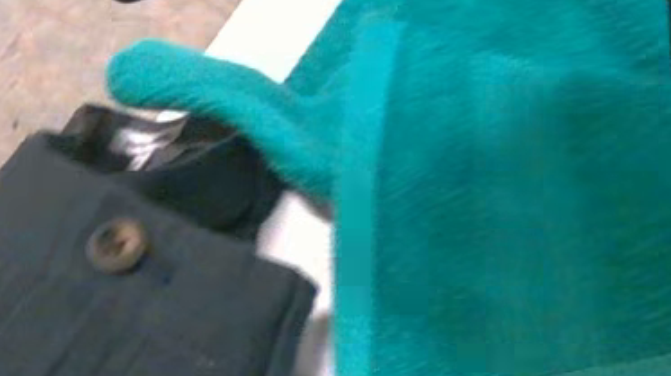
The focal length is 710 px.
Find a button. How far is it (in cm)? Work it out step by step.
Position in the image: (116, 247)
Edge pixels: (87, 245), (146, 245)
Apparent size = 146 - 87 = 59 px
Real size ~ 2.0 cm
Depth = focal length * real size / apparent size = 710 * 2.0 / 59 = 24.1 cm
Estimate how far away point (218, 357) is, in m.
0.224
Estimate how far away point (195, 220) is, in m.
0.317
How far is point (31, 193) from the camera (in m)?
0.242
